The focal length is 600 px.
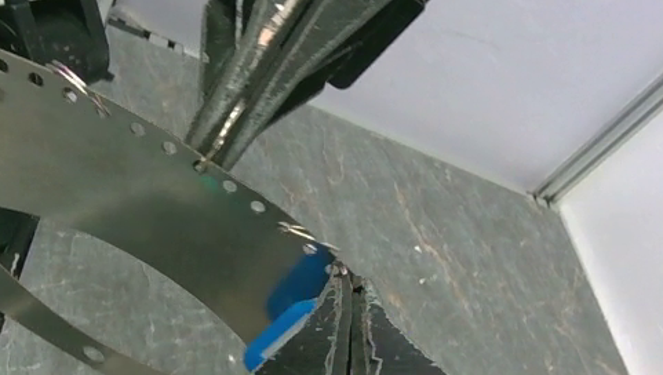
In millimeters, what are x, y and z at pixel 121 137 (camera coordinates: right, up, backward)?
(-56, 13, -163)

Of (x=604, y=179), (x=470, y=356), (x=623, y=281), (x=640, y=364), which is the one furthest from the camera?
(x=604, y=179)

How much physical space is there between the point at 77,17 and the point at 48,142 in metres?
0.285

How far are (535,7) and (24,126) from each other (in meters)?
0.734

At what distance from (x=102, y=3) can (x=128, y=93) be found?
0.479 ft

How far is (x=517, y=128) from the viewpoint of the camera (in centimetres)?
91.4

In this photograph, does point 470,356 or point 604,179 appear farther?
point 604,179

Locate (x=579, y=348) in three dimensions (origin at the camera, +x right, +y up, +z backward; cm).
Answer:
(31.2, -20.1, -72.1)

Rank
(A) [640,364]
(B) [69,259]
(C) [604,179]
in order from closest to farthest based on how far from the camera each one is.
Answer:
(B) [69,259] < (A) [640,364] < (C) [604,179]

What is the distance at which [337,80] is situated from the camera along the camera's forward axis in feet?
0.758

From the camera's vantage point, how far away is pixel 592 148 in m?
0.931

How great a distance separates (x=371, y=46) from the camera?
219mm

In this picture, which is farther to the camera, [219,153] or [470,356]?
[470,356]

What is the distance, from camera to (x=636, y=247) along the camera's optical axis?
0.827m

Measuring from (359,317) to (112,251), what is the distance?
405 mm

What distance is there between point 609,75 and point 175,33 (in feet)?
1.980

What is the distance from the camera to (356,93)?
2.797 ft

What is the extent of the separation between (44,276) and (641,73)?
2.664ft

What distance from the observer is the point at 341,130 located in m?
0.762

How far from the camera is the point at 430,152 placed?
0.933 m

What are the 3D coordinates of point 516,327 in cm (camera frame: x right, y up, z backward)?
(21.7, -16.4, -68.0)

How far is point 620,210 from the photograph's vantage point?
2.867 ft

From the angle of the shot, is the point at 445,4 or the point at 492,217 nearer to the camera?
the point at 445,4
